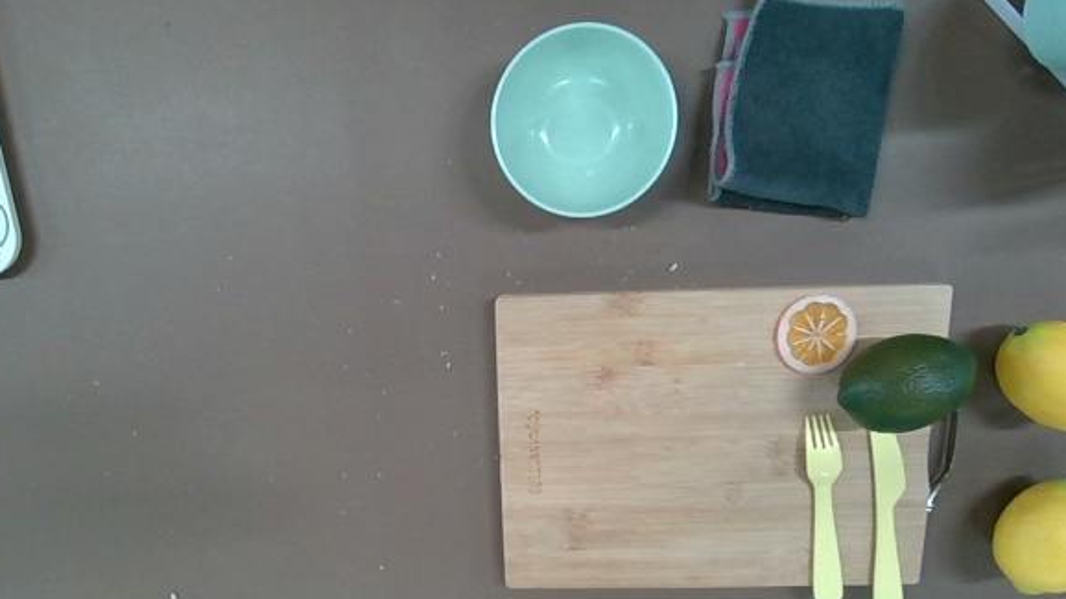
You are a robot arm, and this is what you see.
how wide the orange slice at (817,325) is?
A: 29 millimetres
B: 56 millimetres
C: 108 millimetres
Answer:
B
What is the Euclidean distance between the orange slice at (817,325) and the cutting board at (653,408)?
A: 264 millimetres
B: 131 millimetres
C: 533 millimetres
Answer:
B
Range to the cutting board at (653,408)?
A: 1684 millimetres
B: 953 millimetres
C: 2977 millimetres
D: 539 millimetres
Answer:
D
